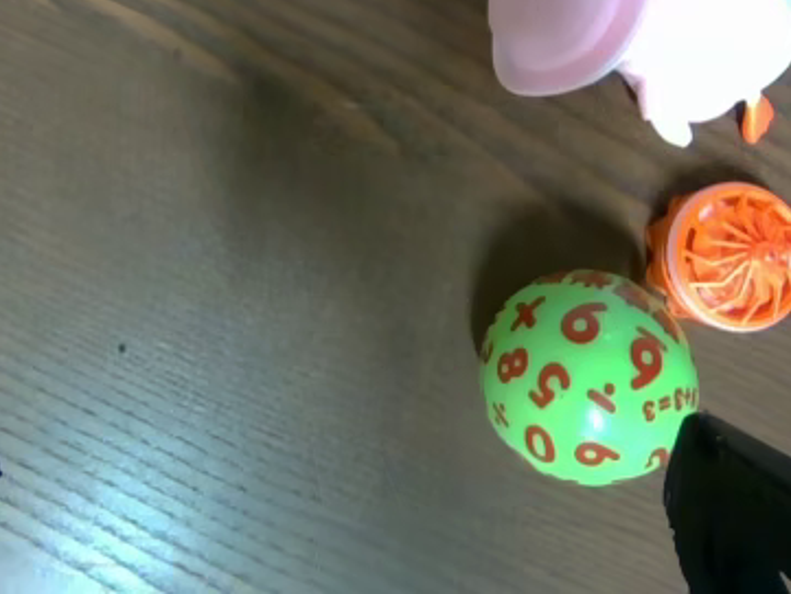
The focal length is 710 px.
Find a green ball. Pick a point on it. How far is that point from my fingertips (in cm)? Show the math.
Where the fingertips would meet: pixel (310, 452), depth ≈ 9.5 cm
Green ball: pixel (588, 380), depth ≈ 19.9 cm
Ahead = object depth − fingertip depth = 19.9 − 9.5 = 10.4 cm
Right of the fingertips ≈ 7.7 cm
Down from the fingertips ≈ 1.7 cm
Distance = √(ahead² + right² + down²) = √(10.4² + 7.7² + 1.7²) = 13.1 cm
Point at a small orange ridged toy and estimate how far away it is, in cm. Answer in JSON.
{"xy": [730, 253], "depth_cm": 24.4}
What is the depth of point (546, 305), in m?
0.22
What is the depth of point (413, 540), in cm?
25.2
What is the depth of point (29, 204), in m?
0.25
